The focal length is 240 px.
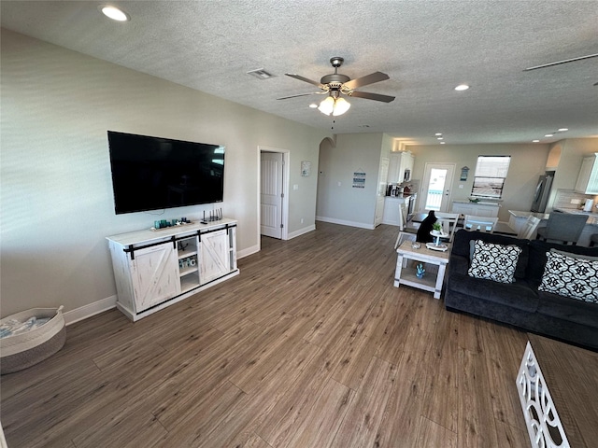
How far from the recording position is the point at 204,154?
3.26 m

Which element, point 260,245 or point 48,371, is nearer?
point 48,371

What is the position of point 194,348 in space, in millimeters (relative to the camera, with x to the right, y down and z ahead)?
(-983, 1177, 2246)

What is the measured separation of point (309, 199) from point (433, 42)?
4.45 meters

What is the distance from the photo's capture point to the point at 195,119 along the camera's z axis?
3.28 metres

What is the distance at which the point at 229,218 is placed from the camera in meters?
3.84

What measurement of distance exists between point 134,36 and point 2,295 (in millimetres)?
2520

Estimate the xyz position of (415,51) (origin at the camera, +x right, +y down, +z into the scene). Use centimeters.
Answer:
(99, -147, 202)

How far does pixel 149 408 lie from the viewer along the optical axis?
66.4 inches

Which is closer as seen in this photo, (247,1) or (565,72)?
(247,1)

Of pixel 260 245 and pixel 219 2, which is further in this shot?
pixel 260 245

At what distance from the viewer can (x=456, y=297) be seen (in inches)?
113

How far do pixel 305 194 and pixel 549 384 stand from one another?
4990 millimetres

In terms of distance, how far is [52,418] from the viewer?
62.9 inches

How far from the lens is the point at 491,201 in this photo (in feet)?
25.6

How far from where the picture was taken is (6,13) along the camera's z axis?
1678 mm

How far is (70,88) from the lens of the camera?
7.34ft

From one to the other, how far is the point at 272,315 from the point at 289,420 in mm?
1194

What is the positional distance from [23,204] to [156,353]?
1768mm

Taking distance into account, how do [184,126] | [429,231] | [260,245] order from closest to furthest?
[184,126]
[429,231]
[260,245]

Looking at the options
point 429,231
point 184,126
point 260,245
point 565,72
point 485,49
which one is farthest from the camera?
point 260,245

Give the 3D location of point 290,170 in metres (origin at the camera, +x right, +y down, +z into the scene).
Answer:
(-0.19, -1.17, 5.20)

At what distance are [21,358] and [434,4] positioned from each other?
393cm
